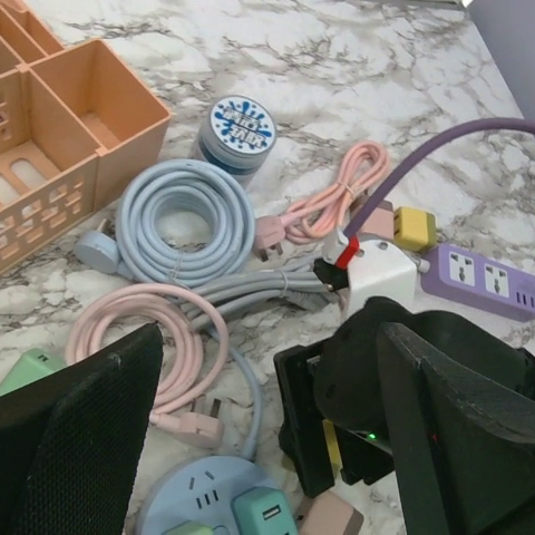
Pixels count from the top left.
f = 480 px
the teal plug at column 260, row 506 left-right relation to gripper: left
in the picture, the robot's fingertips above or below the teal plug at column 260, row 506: above
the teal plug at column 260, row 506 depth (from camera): 31 cm
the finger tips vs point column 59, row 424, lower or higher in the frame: higher
